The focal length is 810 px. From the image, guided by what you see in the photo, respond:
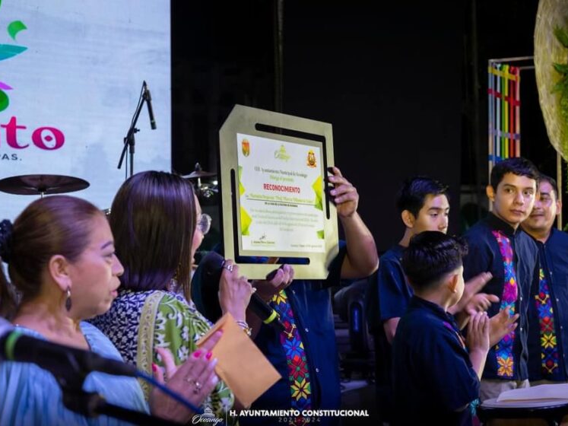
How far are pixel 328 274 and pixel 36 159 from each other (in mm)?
2587

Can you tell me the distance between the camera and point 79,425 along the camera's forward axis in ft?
4.60

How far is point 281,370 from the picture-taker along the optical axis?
7.62ft

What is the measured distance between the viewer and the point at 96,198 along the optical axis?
4.64 metres

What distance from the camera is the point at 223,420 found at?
177 centimetres

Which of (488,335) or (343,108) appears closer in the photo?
(488,335)

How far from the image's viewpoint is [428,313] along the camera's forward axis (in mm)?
2406

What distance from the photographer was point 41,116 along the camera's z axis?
14.6 feet

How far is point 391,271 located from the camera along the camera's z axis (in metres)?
3.21

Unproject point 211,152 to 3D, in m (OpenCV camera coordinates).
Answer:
(-0.46, -0.38, 5.10)

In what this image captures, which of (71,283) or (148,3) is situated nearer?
(71,283)

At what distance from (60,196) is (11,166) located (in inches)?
119

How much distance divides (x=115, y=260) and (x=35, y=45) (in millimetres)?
3200

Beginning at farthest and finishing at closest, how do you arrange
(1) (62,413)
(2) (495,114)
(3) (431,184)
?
(2) (495,114) > (3) (431,184) > (1) (62,413)

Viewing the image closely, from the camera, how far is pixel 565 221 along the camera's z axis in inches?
234

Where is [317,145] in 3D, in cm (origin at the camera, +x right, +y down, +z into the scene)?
(10, -19, 234)

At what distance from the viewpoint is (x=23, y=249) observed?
1478 mm

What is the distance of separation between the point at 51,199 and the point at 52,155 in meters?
3.11

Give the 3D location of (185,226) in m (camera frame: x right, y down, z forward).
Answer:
(-0.22, 0.03, 1.81)

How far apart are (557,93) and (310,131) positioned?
260 cm

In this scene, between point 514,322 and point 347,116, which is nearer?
point 514,322

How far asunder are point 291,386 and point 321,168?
630mm

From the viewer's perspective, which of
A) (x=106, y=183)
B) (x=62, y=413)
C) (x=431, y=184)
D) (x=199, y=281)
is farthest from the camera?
(x=106, y=183)
